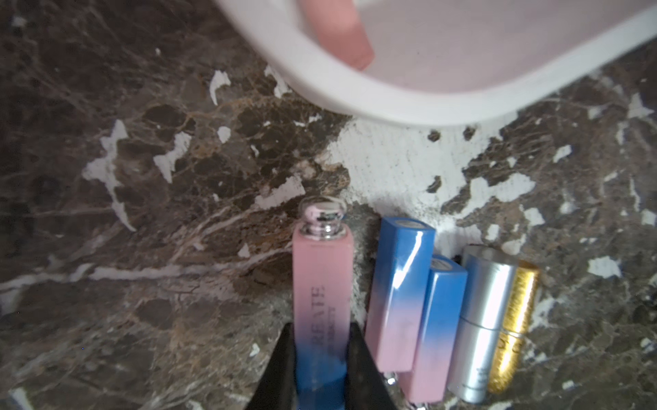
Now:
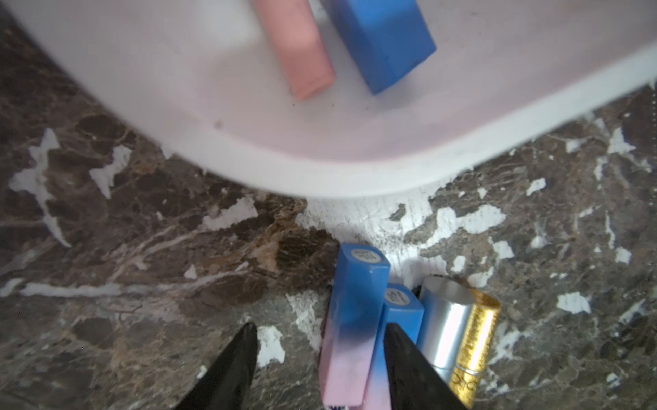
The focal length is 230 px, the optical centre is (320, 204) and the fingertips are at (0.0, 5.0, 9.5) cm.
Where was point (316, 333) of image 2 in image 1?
[360, 306]
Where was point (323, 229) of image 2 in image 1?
[365, 203]
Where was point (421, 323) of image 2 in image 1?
[465, 287]
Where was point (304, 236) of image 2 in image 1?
[348, 211]
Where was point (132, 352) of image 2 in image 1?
[190, 332]
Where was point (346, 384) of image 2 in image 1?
[397, 349]
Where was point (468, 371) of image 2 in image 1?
[513, 334]
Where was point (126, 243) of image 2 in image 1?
[185, 225]
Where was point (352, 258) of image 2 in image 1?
[398, 225]
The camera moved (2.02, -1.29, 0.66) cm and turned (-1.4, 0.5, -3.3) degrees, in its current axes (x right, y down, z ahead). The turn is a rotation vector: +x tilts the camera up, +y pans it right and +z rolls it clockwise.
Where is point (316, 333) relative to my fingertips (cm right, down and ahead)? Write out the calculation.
In image 1: (360, 306)
Lens distortion: small
With the camera's turn undone = (360, 306) rotated by (1.4, -0.5, 3.3) degrees = (352, 301)
Parallax in x = 352 - 316 = 36 px
Pixels from centre = 352 - 320 = 32 px
Depth = (focal length * move right - pixels from centre * move ahead) / parallax = (230 * 2.02 - 32 * 0.66) / 36 = (464.6 - 21.12) / 36 = 443.48 / 36 = 12.3 cm
Right of the camera: about -0.2 cm
Down from the camera: about 6.5 cm
Offset = (right, down, depth) - fingertips = (-0.2, 6.5, 12.3) - (0.0, 5.0, 9.5) = (-0.2, 1.5, 2.8) cm
Between the fingers? no
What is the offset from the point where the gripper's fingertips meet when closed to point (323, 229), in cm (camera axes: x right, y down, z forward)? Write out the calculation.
In image 1: (365, 203)
Lens distortion: small
With the camera's turn undone = (365, 203) rotated by (1.4, -0.5, 3.3) degrees = (363, 200)
Parallax in x = 363 - 323 = 40 px
Pixels from centre = 363 - 320 = 43 px
Depth = (focal length * move right - pixels from centre * move ahead) / parallax = (230 * 2.02 - 43 * 0.66) / 40 = (464.6 - 28.38) / 40 = 436.22 / 40 = 10.9 cm
Right of the camera = (x - centre x) * depth / focal length = (323 - 320) * 10.9 / 230 = 0.1 cm
Down from the camera = (y - centre y) * depth / focal length = (229 - 204) * 10.9 / 230 = 1.2 cm
Offset = (right, down, depth) - fingertips = (0.1, 1.2, 10.9) - (0.0, 5.0, 9.5) = (0.1, -3.8, 1.4) cm
Between the fingers? no
